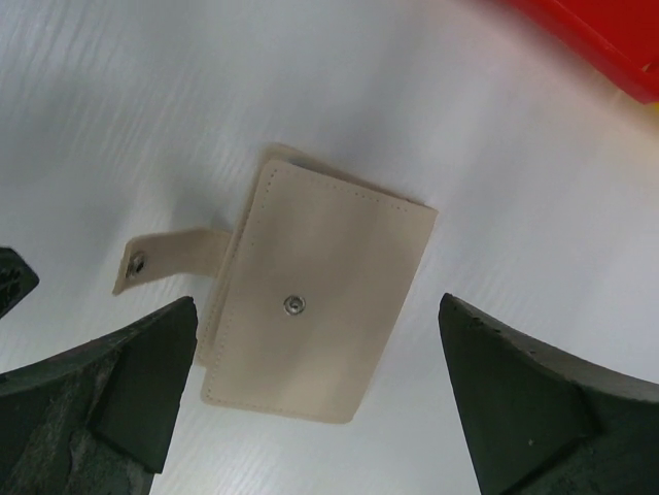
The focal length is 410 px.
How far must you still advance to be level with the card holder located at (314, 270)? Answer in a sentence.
The fingertips would draw even with the card holder located at (314, 270) after a forward move of 0.023 metres.
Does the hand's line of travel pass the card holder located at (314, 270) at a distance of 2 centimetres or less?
yes
